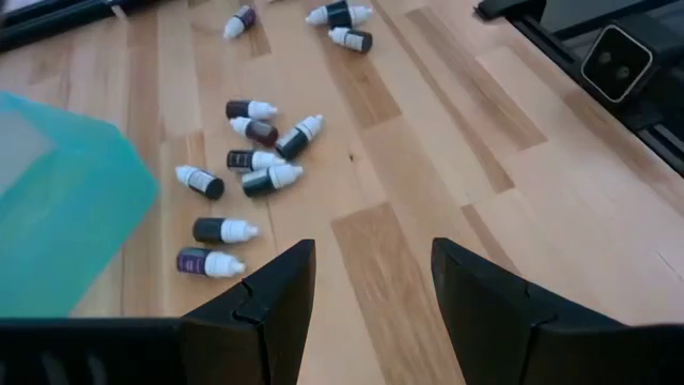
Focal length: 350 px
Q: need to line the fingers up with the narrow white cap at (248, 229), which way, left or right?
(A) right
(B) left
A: B
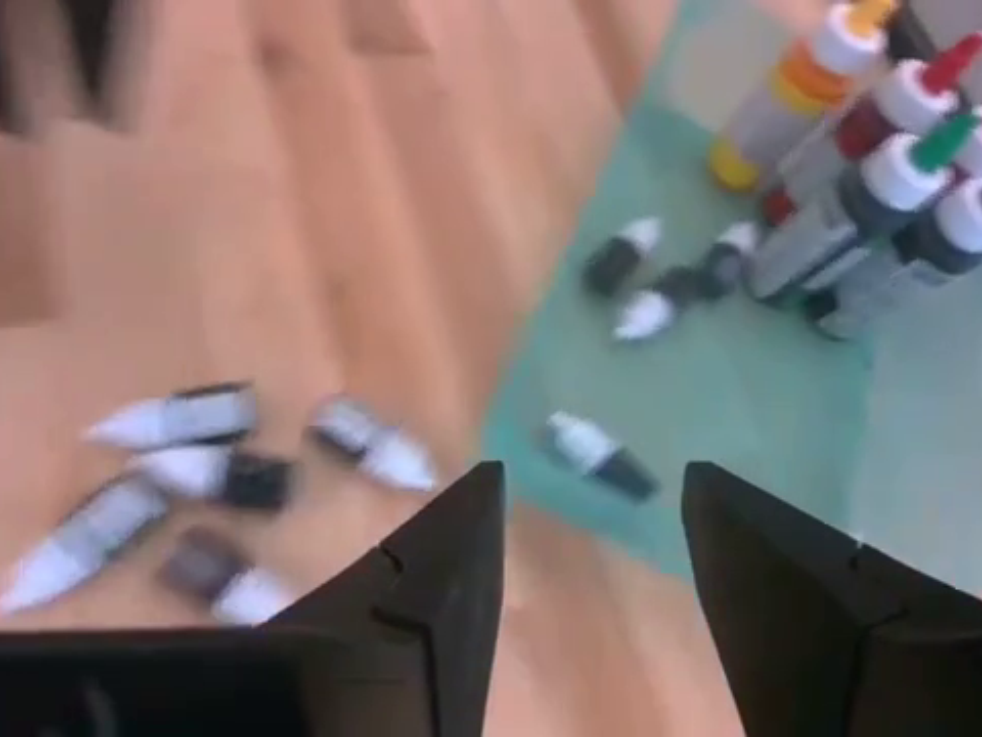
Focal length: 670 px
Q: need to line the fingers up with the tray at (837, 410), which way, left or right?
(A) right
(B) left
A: A
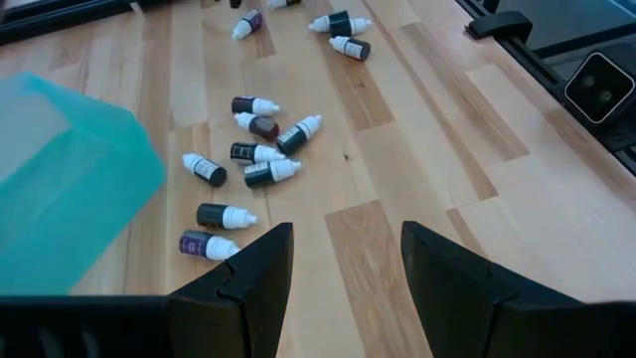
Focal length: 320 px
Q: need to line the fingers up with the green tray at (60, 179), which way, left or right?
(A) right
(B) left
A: B
